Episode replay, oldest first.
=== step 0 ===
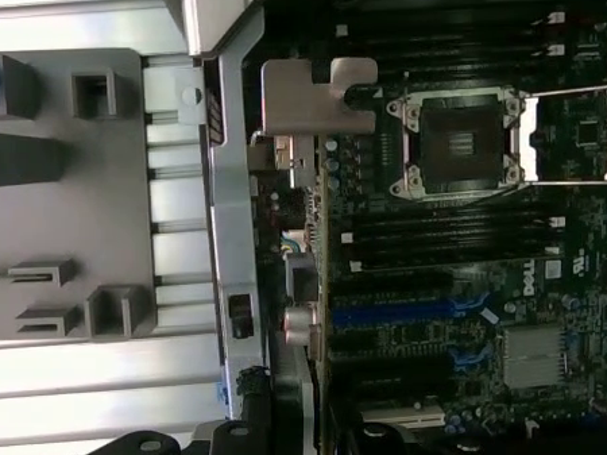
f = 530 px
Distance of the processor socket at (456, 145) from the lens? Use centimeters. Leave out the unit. 37.8
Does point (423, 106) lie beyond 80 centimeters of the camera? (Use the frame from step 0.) nope
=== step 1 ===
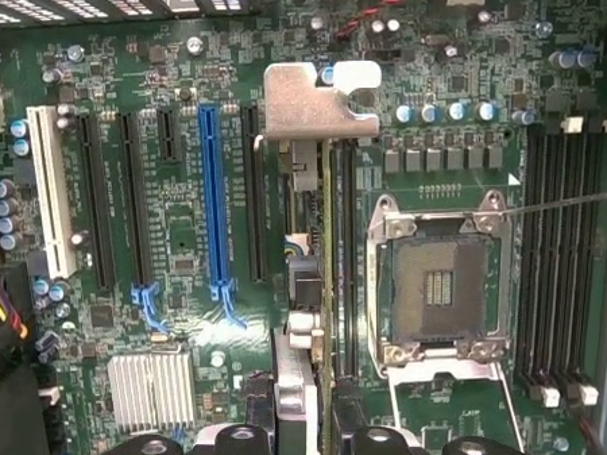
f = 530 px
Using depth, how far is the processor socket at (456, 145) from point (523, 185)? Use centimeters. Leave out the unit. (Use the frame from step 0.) 5.6
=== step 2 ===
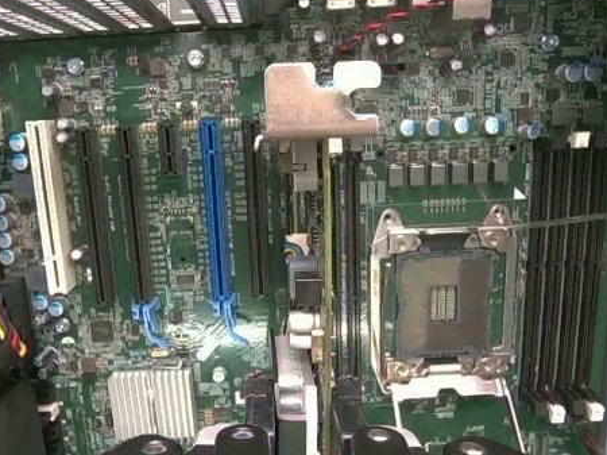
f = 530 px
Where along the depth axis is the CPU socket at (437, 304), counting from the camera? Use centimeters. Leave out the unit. 28.5
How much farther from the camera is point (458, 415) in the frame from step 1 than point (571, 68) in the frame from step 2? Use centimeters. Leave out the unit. 4.8
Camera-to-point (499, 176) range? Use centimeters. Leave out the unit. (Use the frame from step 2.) 26.8
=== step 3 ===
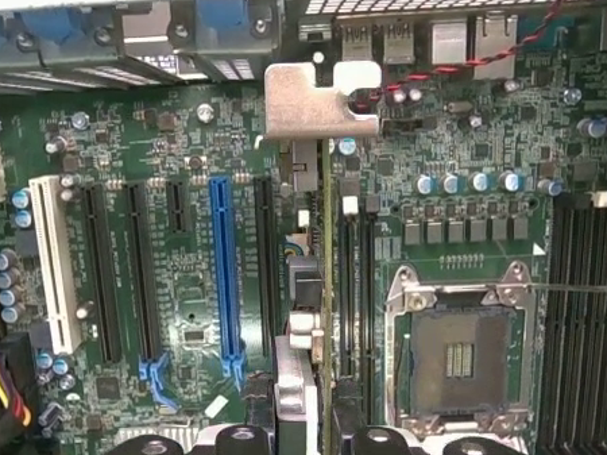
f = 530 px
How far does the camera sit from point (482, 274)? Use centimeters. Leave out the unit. 27.0
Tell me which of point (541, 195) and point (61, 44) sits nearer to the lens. point (61, 44)
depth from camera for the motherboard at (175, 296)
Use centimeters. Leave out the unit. 26.2
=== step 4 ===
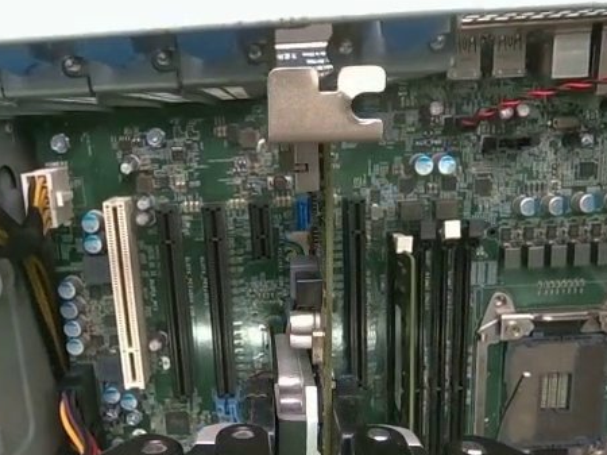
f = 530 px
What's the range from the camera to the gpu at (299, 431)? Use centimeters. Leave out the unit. 12.6
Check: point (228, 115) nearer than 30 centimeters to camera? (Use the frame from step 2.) yep
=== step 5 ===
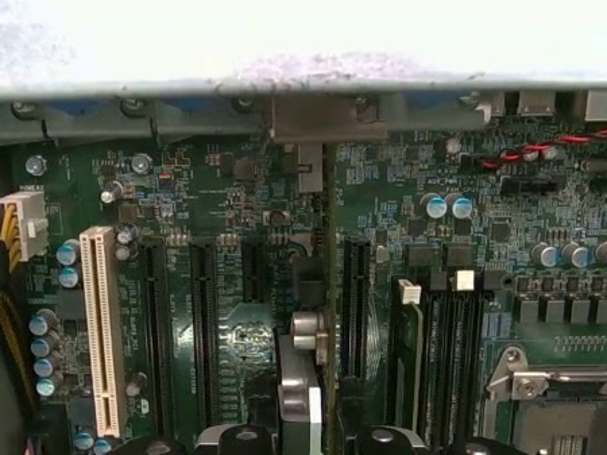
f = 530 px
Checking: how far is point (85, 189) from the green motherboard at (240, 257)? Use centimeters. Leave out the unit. 6.7
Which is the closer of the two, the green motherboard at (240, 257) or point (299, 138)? point (299, 138)
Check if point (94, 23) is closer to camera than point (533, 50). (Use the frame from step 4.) yep
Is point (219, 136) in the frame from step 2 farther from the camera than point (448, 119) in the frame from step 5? yep
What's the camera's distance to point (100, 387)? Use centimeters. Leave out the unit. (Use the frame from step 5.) 20.8
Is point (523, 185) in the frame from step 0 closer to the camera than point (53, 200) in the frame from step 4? nope
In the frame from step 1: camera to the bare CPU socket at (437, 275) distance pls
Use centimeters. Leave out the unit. 28.8
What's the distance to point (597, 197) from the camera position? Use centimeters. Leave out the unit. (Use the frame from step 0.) 39.6
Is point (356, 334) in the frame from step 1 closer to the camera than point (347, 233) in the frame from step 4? nope
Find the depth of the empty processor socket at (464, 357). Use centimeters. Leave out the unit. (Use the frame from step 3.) 27.7
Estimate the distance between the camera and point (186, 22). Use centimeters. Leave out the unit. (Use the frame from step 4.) 7.8
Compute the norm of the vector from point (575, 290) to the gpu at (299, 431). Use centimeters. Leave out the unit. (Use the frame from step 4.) 18.0
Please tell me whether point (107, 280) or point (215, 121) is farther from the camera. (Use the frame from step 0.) point (107, 280)
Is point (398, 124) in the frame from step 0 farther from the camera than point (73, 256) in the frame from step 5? yep
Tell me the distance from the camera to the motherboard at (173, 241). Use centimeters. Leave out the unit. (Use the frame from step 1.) 27.6
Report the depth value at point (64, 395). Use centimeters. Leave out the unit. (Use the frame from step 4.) 21.9
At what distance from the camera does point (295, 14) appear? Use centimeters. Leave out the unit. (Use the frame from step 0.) 34.9
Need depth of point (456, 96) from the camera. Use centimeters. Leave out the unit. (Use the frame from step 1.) 27.2
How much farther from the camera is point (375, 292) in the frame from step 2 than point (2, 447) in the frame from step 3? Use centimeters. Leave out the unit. 7.3
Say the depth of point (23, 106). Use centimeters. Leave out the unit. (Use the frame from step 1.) 25.7
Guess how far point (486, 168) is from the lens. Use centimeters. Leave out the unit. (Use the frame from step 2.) 26.8
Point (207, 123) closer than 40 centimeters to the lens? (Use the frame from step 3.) yep
